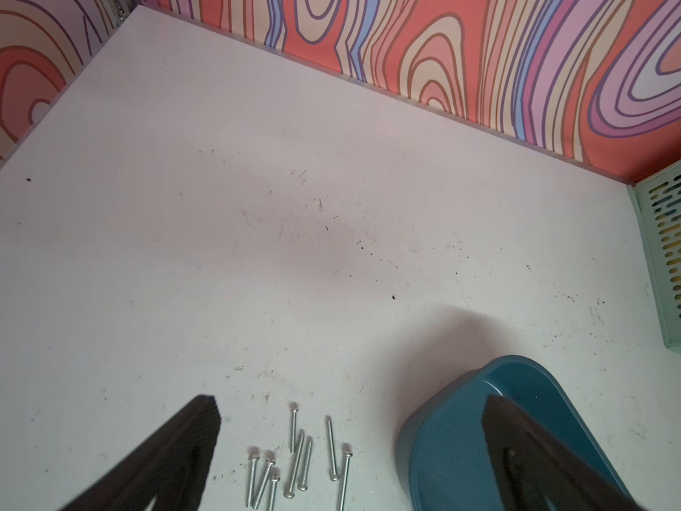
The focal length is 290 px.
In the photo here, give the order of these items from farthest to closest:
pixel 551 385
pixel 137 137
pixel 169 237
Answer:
1. pixel 137 137
2. pixel 169 237
3. pixel 551 385

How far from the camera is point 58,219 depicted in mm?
284

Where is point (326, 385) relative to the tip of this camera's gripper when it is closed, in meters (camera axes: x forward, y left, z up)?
(0.181, 0.016, -0.068)

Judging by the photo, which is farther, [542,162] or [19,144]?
[542,162]

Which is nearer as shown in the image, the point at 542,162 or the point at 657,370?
the point at 657,370

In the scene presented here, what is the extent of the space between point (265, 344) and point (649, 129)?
0.64 meters

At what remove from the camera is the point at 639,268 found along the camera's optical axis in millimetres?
415

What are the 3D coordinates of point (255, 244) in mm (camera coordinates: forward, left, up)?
(313, 92, 11)

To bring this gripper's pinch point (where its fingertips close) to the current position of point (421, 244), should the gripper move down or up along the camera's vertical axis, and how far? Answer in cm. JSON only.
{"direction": "up", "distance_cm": 6.2}

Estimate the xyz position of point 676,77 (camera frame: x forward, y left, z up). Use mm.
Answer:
(377, -464, 230)

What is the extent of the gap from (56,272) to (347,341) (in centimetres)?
27.6

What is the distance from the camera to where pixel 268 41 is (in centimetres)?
43.7

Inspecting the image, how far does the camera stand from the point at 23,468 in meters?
0.22

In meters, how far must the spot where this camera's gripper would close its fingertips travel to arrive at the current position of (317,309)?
0.21

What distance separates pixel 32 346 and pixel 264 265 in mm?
196

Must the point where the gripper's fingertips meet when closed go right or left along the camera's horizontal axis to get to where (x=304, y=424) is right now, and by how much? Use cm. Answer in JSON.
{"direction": "left", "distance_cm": 3.5}

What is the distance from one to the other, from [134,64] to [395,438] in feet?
1.67

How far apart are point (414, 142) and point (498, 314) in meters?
0.25

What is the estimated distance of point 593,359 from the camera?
0.34 m

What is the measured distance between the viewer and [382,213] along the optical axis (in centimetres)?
36.1

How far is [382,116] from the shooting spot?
1.376 feet

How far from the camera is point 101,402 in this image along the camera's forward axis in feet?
0.79

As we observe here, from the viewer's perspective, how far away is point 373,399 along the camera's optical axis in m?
0.28

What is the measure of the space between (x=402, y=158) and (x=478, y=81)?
0.18m

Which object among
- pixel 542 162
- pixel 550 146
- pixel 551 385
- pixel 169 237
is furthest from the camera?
pixel 550 146

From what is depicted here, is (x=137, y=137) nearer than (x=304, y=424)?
No

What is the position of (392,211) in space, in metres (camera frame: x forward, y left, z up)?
(0.365, -0.067, 0.054)
